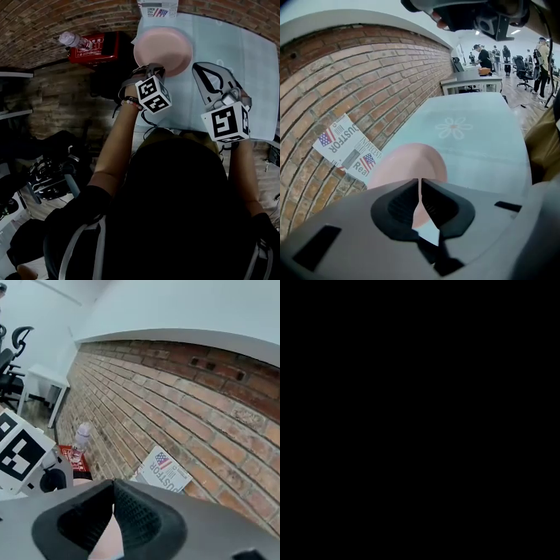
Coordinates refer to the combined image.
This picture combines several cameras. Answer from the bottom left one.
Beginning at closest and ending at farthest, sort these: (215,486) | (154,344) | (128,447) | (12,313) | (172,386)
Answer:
(215,486) < (172,386) < (128,447) < (154,344) < (12,313)

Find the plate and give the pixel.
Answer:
[109,540]

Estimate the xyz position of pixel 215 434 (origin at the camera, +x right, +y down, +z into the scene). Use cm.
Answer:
(28.3, 5.4, 46.5)

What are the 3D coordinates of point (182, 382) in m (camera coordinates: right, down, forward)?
(0.210, -0.182, 0.613)

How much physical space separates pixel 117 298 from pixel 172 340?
4.163 ft

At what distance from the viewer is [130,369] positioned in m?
0.915

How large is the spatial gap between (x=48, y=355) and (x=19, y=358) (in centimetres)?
66.1

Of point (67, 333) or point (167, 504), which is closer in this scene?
point (167, 504)

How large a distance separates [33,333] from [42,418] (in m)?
1.810

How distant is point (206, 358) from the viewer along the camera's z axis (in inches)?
21.61

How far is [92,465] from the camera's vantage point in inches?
35.64

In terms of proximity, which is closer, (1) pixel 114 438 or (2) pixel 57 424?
(1) pixel 114 438

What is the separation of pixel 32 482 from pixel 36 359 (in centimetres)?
294.4

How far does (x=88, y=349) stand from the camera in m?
1.814

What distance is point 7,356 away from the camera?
1.781 feet

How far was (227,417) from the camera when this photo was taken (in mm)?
450

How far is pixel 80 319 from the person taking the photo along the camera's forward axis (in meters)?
2.102

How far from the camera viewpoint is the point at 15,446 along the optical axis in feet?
0.328
